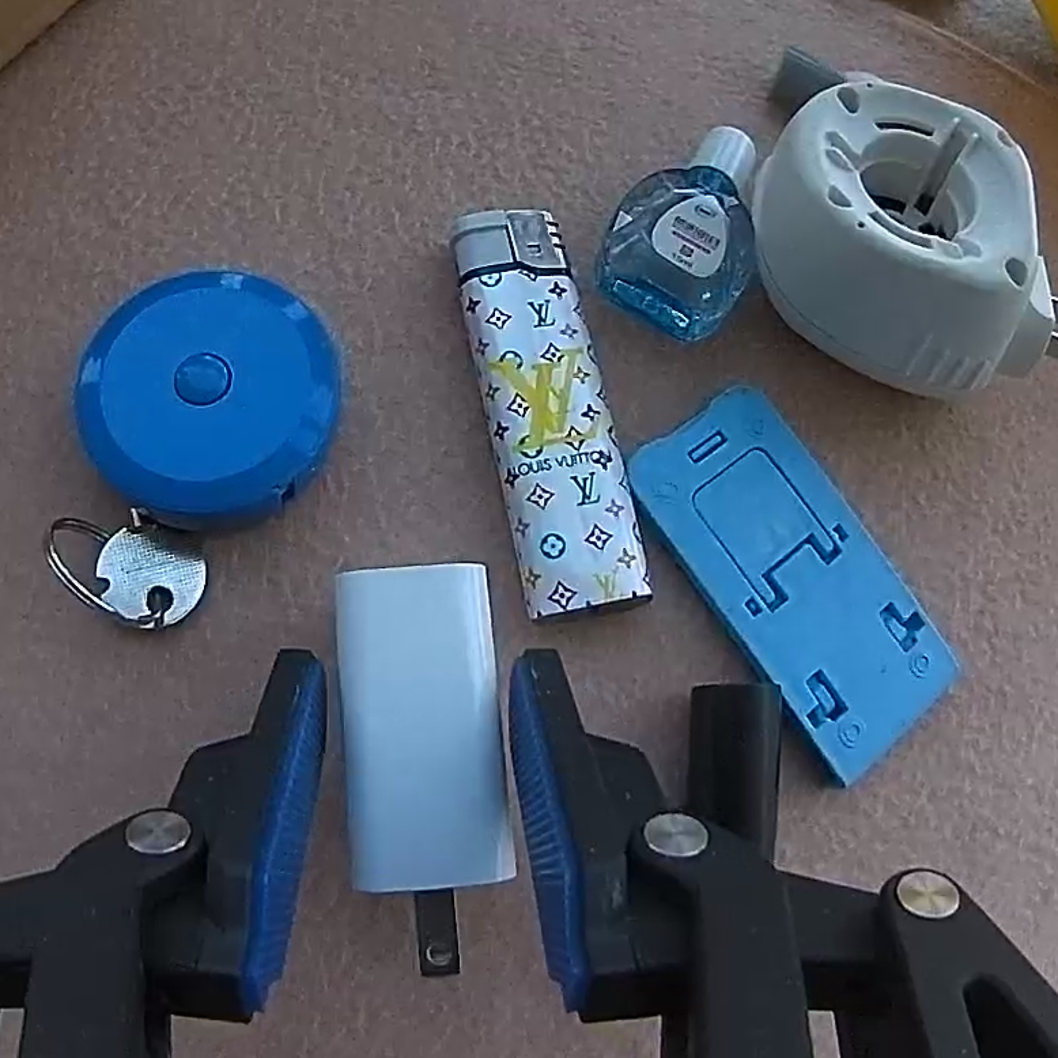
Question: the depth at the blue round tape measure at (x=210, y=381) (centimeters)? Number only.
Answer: 14.4

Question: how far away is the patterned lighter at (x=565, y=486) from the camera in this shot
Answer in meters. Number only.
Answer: 0.149

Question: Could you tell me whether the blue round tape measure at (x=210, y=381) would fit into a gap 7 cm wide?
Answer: yes

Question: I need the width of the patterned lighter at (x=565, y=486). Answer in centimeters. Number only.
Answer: 2.3

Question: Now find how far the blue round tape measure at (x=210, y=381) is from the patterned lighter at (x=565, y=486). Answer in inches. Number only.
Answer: 2.6

